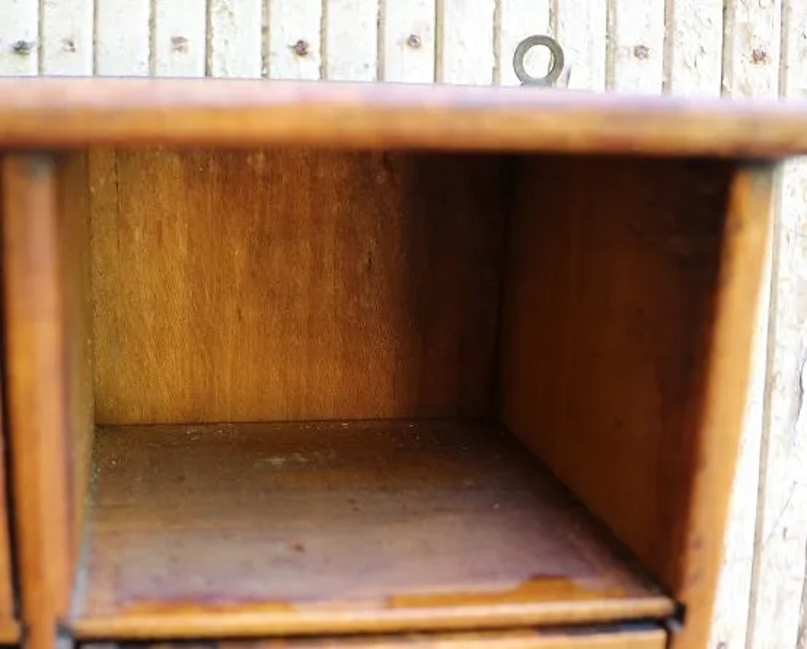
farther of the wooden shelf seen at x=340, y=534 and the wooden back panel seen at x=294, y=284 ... The wooden back panel.
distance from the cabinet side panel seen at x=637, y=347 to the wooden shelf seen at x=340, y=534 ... 10.4 cm.
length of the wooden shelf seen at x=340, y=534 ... 17.5 cm.
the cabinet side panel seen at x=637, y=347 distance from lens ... 44.8 cm.
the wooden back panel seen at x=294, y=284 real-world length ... 14.9 cm.
